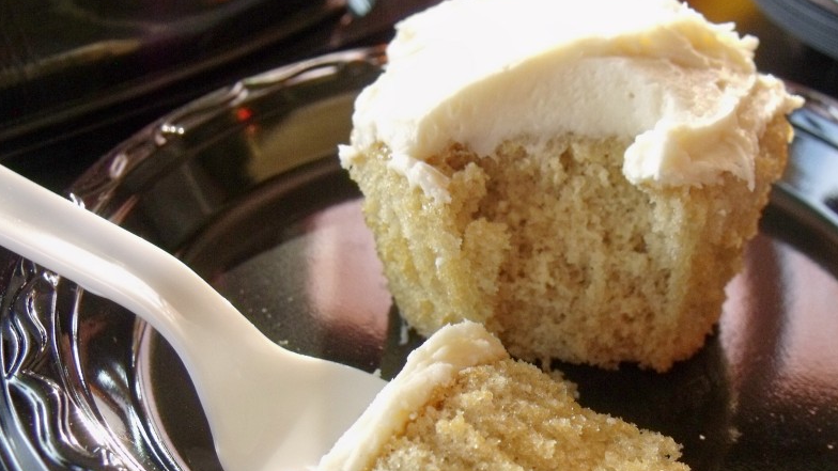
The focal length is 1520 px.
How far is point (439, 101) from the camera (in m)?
0.226
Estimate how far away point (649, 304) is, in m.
0.245
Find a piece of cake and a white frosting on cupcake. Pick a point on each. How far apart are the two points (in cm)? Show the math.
Piece of cake: pixel (568, 168), depth ~ 23.3 cm
White frosting on cupcake: pixel (571, 82), depth ~ 22.8 cm
Offset across the image ~ 1.2 cm
Depth offset = 23.3 - 22.8 = 0.5 cm
Straight-line distance = sqrt(offset across the image**2 + depth offset**2) = sqrt(1.2**2 + 0.5**2) = 1.3 cm
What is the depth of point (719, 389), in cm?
24.5
